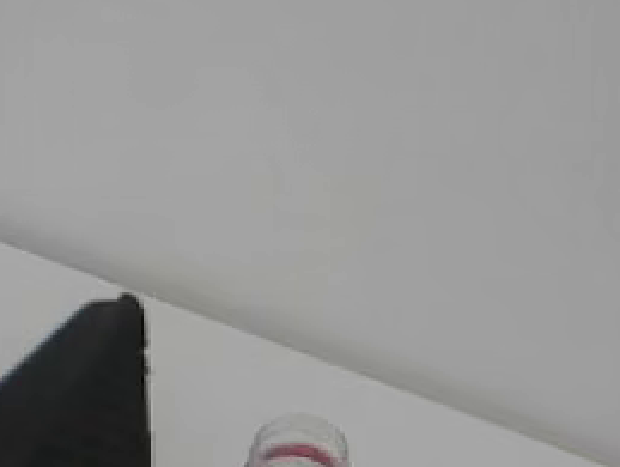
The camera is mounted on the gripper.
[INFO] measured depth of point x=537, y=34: 58 centimeters
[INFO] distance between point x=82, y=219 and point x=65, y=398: 69 centimeters
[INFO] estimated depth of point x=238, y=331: 75 centimeters
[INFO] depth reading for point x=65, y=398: 10 centimeters
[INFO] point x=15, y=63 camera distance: 73 centimeters
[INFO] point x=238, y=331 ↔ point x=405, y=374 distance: 11 centimeters
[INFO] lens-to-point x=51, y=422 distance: 10 centimeters
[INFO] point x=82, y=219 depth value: 78 centimeters
